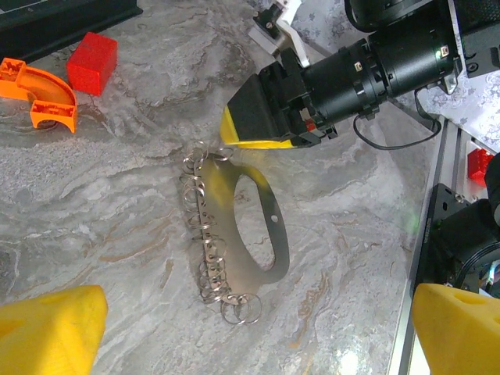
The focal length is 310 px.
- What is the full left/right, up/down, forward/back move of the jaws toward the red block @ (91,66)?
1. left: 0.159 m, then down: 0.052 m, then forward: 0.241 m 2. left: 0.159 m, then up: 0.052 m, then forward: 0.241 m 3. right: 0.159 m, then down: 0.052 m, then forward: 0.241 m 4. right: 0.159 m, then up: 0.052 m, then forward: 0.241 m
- 2
